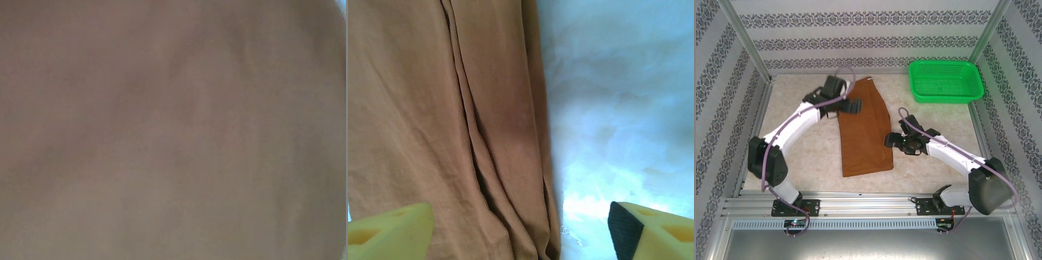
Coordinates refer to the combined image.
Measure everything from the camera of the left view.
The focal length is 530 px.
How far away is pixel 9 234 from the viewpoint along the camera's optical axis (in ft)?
0.87

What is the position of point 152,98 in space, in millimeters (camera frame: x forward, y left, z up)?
(297, 12, 17)

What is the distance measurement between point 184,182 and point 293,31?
11.4 cm

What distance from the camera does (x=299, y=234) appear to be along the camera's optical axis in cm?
31.5

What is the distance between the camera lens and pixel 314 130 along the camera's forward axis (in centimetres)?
32.5

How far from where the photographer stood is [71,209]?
0.910 feet

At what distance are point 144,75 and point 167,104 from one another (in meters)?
0.02

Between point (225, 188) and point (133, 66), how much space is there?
0.08m

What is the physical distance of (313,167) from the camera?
0.32 metres

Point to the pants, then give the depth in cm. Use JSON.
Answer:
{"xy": [60, 73], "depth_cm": 28.3}

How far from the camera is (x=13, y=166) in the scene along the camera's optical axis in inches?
10.63

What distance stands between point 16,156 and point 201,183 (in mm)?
101

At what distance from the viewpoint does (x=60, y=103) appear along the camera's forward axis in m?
0.28

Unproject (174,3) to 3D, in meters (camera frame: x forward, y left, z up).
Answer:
(0.307, -0.001, 0.073)

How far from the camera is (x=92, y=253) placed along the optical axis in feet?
0.91
